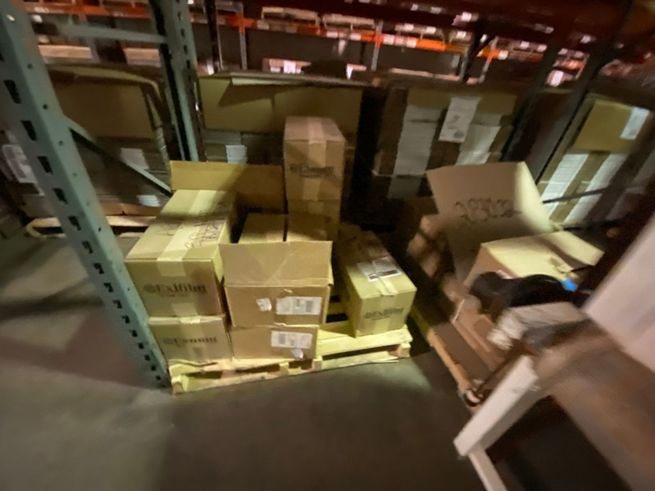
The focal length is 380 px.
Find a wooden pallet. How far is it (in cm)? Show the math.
Position in the image: (278, 368)
Edges: (172, 382), (410, 336)
Apparent size = √((410 − 172)² + (382 − 336)²) = 242 px
Actual size ≈ 107.7 cm
Depth = focal length × actual size ÷ apparent size = 380 × 107.7 ÷ 242 = 169.1 cm
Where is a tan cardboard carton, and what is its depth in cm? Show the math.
Position in the image: (535, 256)
Edges: (474, 263), (600, 251)
Apparent size = √((600 − 474)² + (263 − 251)²) = 127 px
Actual size ≈ 48.0 cm
Depth = focal length × actual size ÷ apparent size = 380 × 48.0 ÷ 127 = 143.6 cm
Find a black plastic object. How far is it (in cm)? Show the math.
Position in the image: (516, 292)
Edges: (471, 293), (570, 292)
Apparent size = √((570 − 471)² + (293 − 292)²) = 99 px
Actual size ≈ 30.2 cm
Depth = focal length × actual size ÷ apparent size = 380 × 30.2 ÷ 99 = 115.9 cm
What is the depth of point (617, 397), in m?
0.792
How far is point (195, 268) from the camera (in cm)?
131.9
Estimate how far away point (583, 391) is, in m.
0.829
